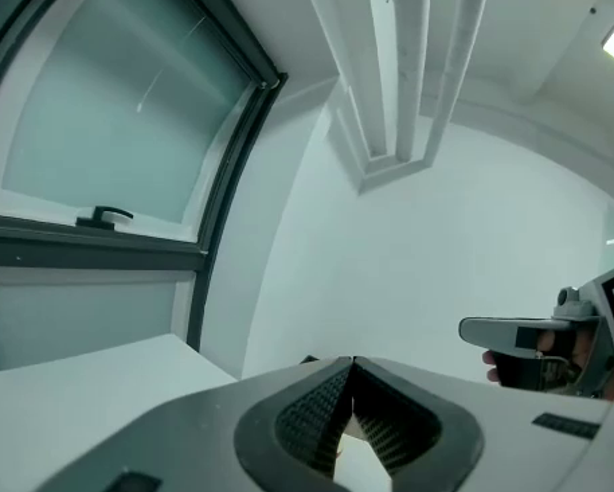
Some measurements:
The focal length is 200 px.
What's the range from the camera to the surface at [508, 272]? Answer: 109.5 centimeters
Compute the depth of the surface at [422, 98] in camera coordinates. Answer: 155.9 centimeters
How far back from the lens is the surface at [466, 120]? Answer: 135.3 centimeters
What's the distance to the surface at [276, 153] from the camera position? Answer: 78.0 centimeters
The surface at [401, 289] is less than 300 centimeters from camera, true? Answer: Yes
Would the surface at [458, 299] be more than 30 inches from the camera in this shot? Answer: Yes
